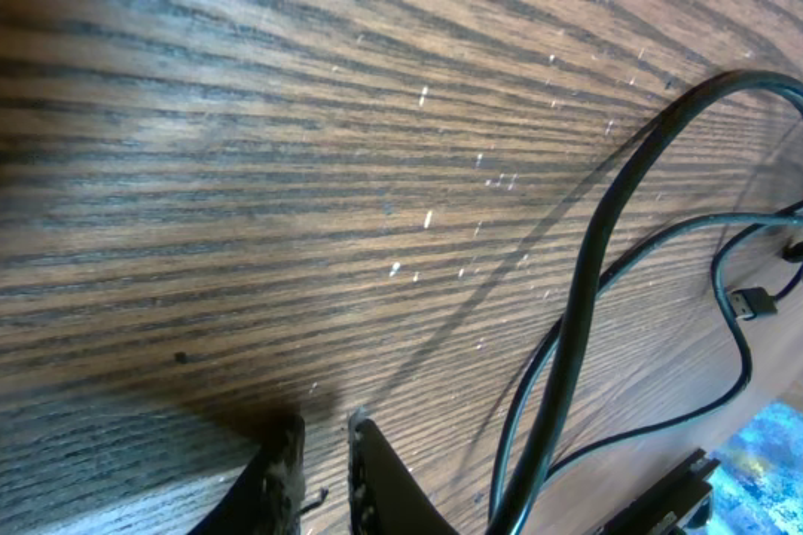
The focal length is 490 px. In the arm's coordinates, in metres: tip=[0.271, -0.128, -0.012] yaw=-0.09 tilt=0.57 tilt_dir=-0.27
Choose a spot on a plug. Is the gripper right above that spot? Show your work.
Plug: pixel (753, 303)
Spot straight below the gripper: (315, 424)
Offset right in the image ≈ 0.257 m
Offset up in the image ≈ -0.064 m, after correcting for the viewing angle (in raw pixels, the point is above the landing spot)
Image right, in the arm's axes = (cos(yaw), sin(yaw)) = (cos(-0.09), sin(-0.09)) = (0.996, -0.090)
Image up, in the arm's axes = (-sin(yaw), cos(yaw)) = (0.090, 0.996)
Move = offset right × image right + offset up × image up = 0.257 × (0.996, -0.090) + (-0.064) × (0.090, 0.996) = (0.250, -0.087) m
New position = tip + move = (0.271, -0.128) + (0.250, -0.087) = (0.521, -0.215) m
Distance to move = √(0.250² + (-0.087)²) = 0.265 m
Lined up (within 0.02 m)? 0.265 ≥ 0.02, so no
